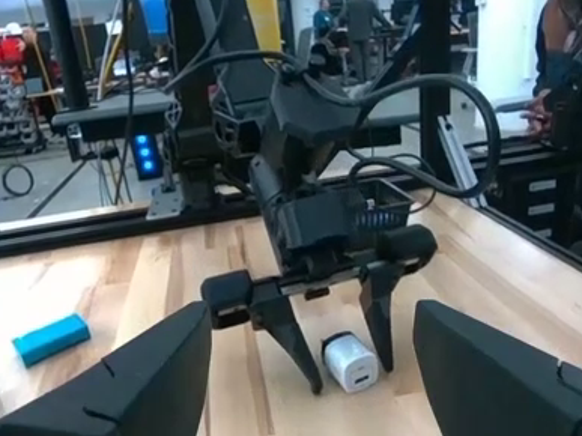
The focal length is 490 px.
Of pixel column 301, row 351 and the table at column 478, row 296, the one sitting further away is the table at column 478, row 296.
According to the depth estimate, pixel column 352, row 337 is 36.9 centimeters from the camera.
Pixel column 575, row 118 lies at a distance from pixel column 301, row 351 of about 66.7 centimeters.
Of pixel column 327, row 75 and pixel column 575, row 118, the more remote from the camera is pixel column 575, row 118.
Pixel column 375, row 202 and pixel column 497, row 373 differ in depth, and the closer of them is pixel column 497, row 373.
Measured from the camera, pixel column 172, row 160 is 68.7 centimeters away.
